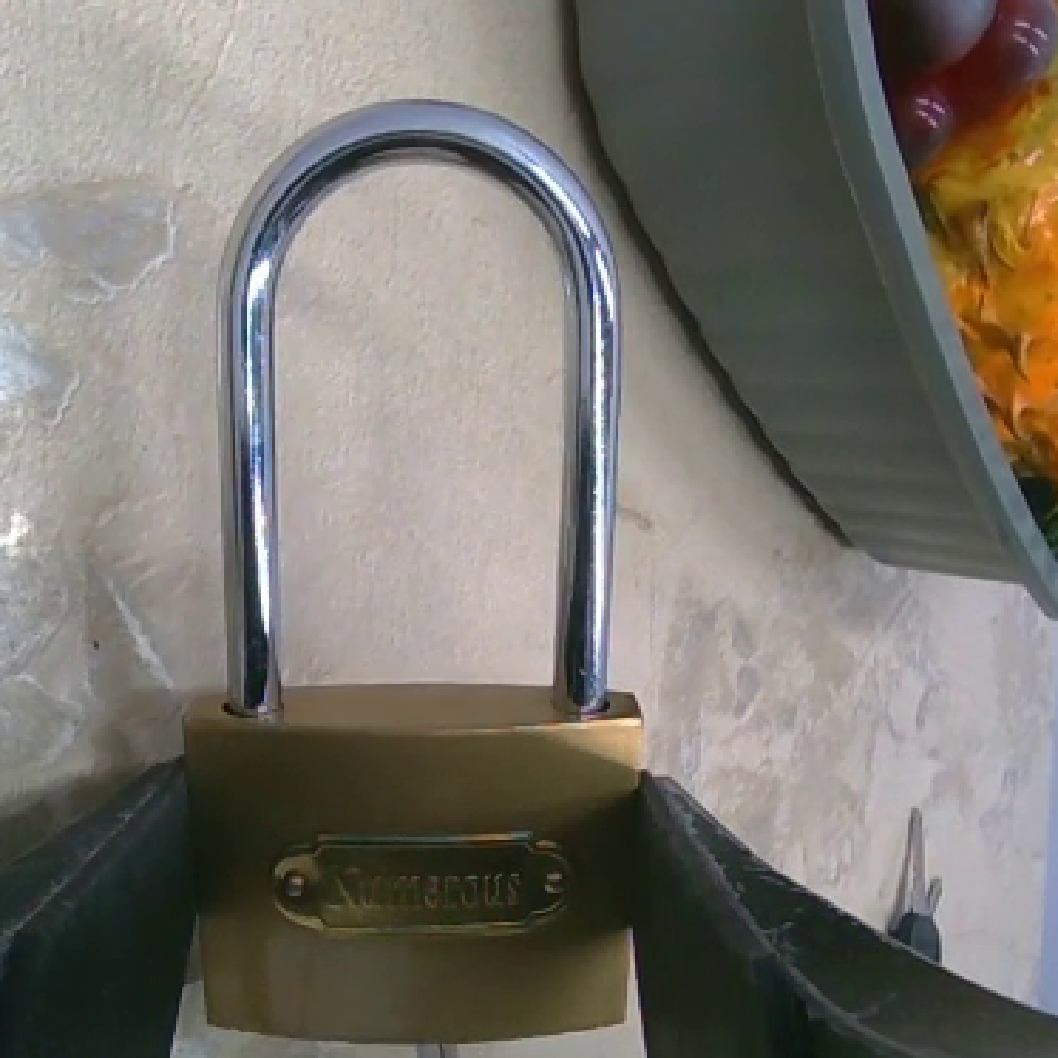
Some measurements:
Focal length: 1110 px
<question>What width must the gripper clear to close on the brass padlock at <412, 849> in m? Tell me briefly.</question>
<answer>Around 0.046m, I'd say.</answer>
<question>The brass padlock at <412, 849>, length end to end in m? Tell me briefly.</question>
<answer>About 0.113m.</answer>
<question>How far is it from the brass padlock at <412, 849> over to the shackle at <407, 129> in m? Tell me briefly.</question>
<answer>Straight line: 0.083m.</answer>
